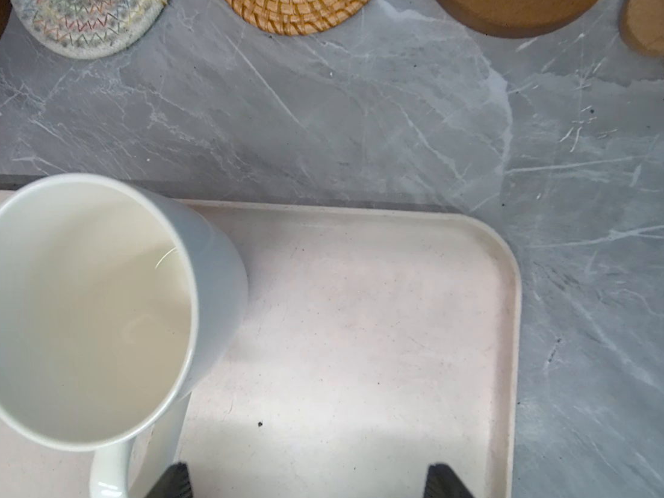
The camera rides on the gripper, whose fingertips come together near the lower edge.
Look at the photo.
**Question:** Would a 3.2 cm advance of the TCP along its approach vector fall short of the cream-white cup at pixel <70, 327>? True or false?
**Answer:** True

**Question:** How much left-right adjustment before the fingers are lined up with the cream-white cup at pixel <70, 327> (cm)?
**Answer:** Approximately 10.0 cm to the left.

